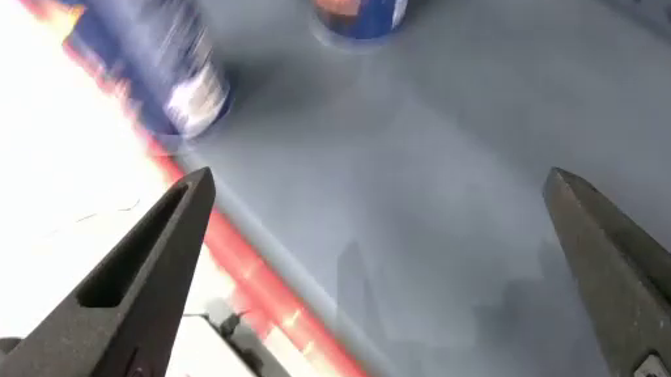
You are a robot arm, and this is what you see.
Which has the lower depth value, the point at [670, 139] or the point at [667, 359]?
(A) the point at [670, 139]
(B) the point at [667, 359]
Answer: (B)
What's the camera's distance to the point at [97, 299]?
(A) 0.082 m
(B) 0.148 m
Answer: (A)
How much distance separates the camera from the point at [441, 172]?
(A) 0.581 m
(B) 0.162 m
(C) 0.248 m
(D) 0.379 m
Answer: (C)
